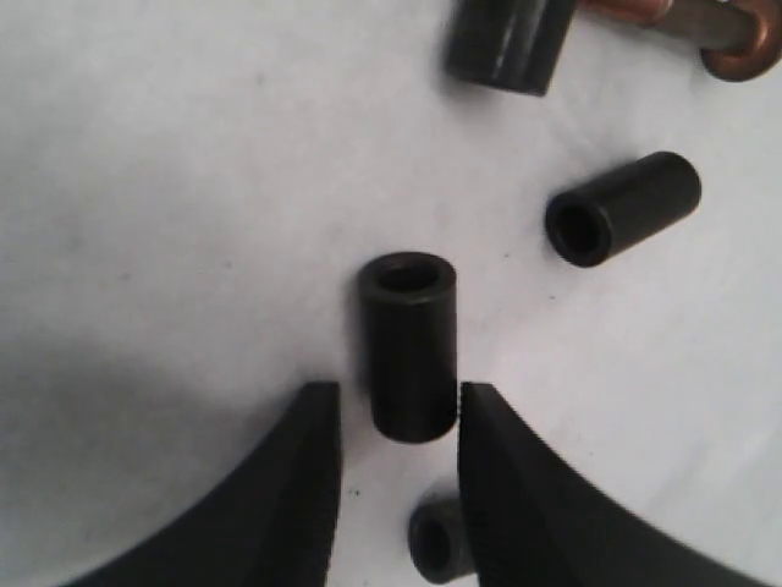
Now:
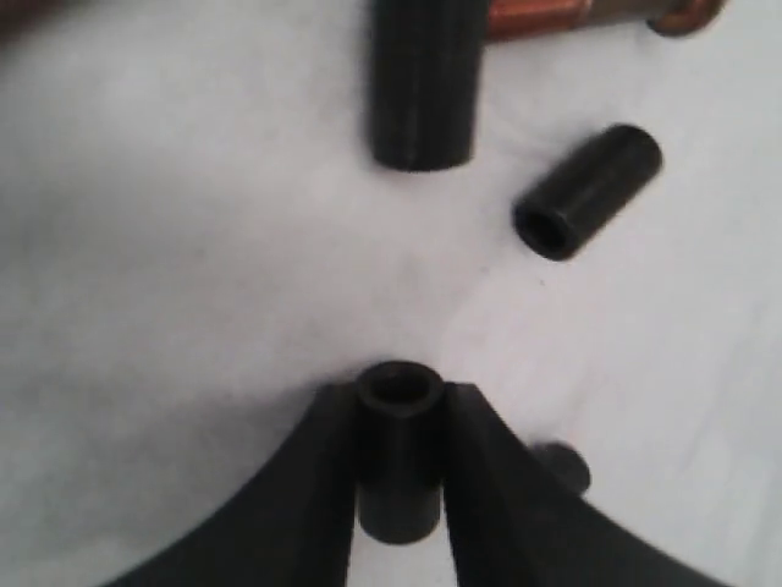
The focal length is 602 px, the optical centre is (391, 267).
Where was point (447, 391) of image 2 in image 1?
on the gripper
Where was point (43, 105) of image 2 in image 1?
out of view
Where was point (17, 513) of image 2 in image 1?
out of view
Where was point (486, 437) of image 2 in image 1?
on the gripper
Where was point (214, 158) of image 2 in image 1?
out of view
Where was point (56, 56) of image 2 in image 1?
out of view
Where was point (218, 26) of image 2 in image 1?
out of view
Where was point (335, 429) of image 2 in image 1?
on the gripper
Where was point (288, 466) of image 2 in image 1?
on the gripper
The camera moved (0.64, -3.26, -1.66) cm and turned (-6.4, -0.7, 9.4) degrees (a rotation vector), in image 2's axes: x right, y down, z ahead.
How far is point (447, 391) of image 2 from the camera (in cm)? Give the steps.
Match in image 1: it moves with the camera, so can't triangulate
Depth ≈ 11.1 cm
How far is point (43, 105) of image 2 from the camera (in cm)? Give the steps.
Match in image 1: out of view, so can't triangulate
Depth ≈ 7.6 cm
